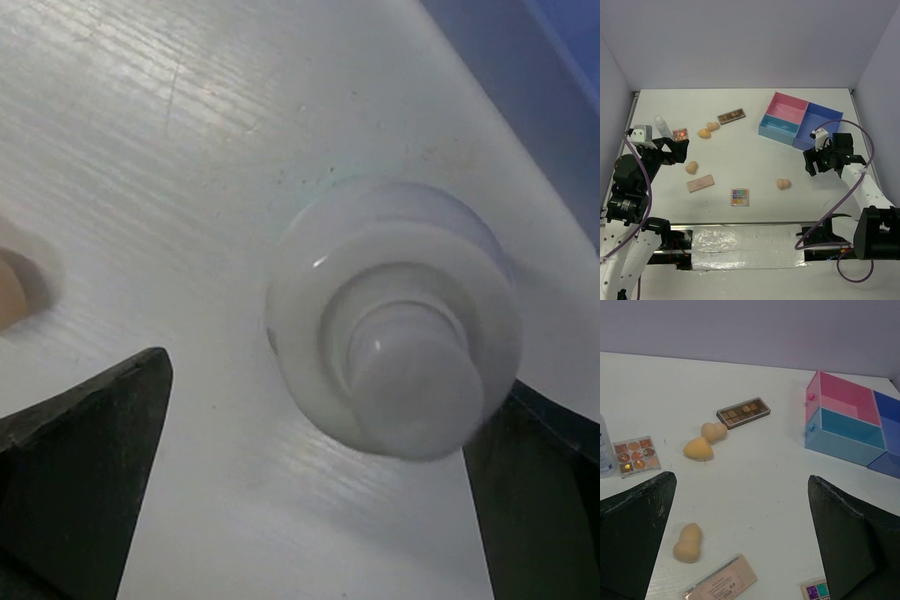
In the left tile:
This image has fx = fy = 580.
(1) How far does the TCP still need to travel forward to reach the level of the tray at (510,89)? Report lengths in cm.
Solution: 8
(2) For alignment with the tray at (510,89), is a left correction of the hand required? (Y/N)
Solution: N
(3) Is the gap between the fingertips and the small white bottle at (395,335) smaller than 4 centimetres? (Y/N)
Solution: N
